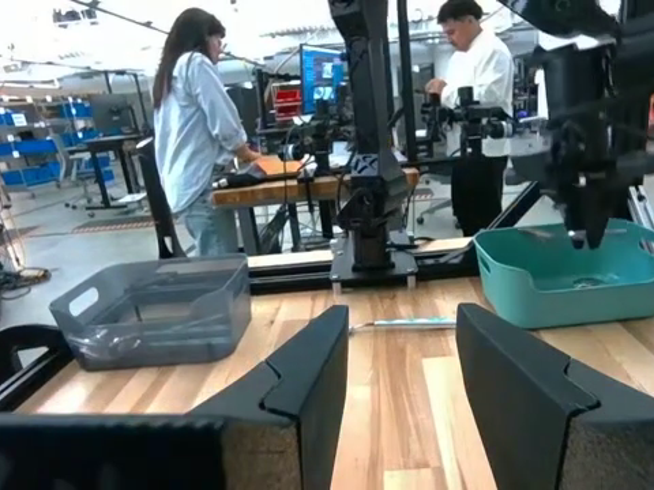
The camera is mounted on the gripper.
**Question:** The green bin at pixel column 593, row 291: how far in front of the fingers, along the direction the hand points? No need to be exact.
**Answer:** Approximately 33 centimeters.

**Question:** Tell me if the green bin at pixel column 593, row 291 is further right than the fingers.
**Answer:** yes

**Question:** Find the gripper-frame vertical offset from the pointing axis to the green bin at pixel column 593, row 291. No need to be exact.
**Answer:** 15 centimeters down.

